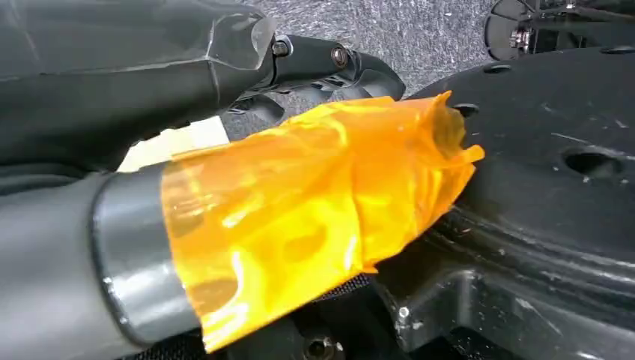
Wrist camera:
The real-world distance between pixel (576, 89) and pixel (515, 266) is approximately 6 centimetres.
The distance from the camera to pixel (508, 43) is 57 centimetres.
From the viewpoint of this photo, pixel (281, 340) is 9 centimetres away.
Of pixel (361, 322) and pixel (458, 256), nearest the camera position is pixel (458, 256).
Straight-line distance, pixel (458, 256) to pixel (281, 340): 5 centimetres.
Seen from the camera, pixel (576, 89) lies at a depth of 9 centimetres.
From where the picture was taken, pixel (515, 266) is about 6 centimetres away.
